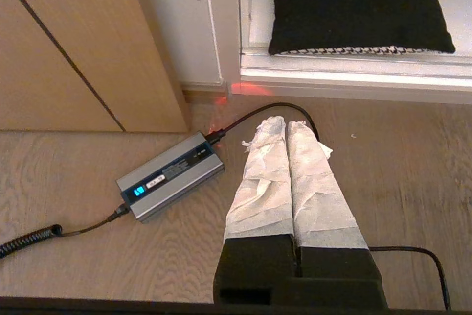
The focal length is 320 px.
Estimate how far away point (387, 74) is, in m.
0.803
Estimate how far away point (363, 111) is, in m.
0.838
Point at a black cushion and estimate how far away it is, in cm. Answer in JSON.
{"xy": [352, 4], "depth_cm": 78.5}
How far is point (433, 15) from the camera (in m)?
0.767
